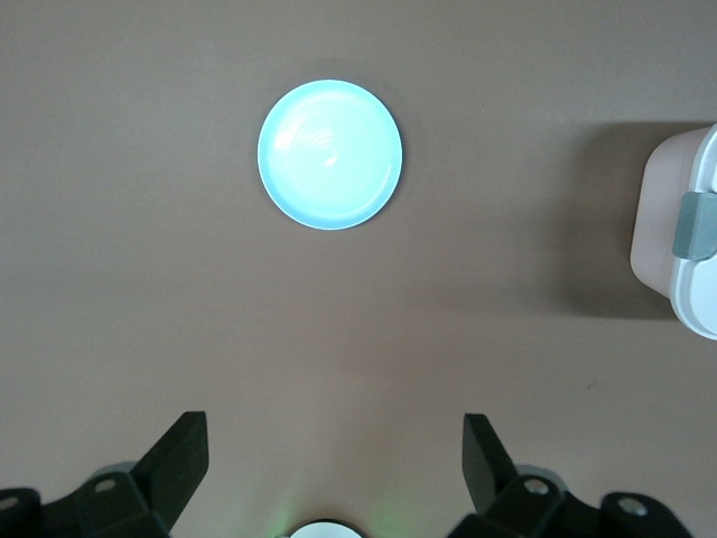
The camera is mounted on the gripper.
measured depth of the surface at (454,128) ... 55 cm
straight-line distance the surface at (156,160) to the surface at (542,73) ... 51 cm
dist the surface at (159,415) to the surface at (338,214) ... 42 cm
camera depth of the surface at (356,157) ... 56 cm
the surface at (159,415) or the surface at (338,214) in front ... The surface at (338,214)
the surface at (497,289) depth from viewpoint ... 60 cm
